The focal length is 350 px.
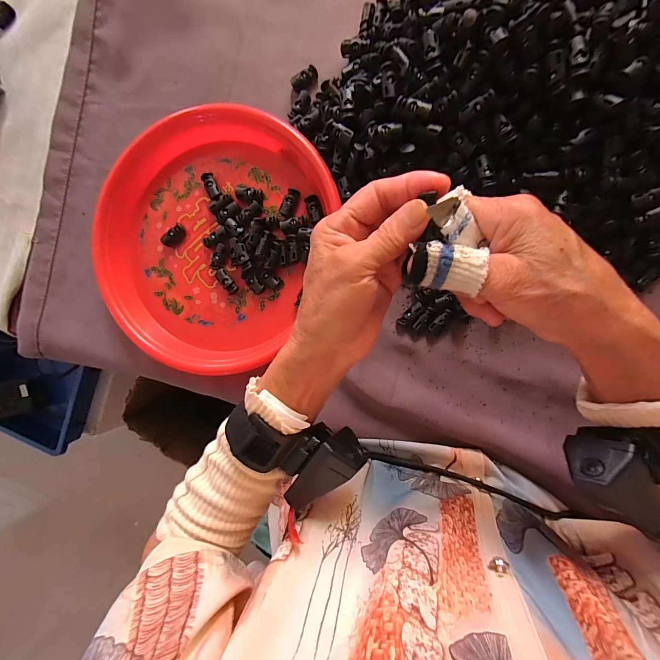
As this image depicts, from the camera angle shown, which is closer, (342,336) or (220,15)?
(342,336)

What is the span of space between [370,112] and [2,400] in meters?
0.90

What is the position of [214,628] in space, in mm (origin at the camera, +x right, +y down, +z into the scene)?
(-67, 173, 198)

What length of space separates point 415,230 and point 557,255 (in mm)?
71

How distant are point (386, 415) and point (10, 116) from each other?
55.0cm

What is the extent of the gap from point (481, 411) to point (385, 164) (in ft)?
0.80

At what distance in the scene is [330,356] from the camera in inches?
8.57

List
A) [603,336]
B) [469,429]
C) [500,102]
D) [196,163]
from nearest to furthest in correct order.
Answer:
[603,336], [500,102], [469,429], [196,163]

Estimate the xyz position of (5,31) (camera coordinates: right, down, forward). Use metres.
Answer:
(-0.375, -0.343, 0.395)

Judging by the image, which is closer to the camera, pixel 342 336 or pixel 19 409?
pixel 342 336

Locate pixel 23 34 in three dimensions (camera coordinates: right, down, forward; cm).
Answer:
(-35.2, -33.9, 39.4)

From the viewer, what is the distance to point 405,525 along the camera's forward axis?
255mm

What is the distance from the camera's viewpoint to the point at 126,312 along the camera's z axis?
0.36m

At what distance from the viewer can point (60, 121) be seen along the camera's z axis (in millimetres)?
382

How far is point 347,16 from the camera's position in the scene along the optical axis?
0.34 metres

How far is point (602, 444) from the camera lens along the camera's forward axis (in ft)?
0.66

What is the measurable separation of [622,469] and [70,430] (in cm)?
88.3

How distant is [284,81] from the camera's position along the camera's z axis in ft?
1.16

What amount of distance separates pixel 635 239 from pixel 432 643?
32.9 centimetres

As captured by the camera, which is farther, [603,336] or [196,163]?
[196,163]

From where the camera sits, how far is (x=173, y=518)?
0.837ft

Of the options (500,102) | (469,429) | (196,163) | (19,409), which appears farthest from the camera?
(19,409)

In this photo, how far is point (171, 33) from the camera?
35.9 cm
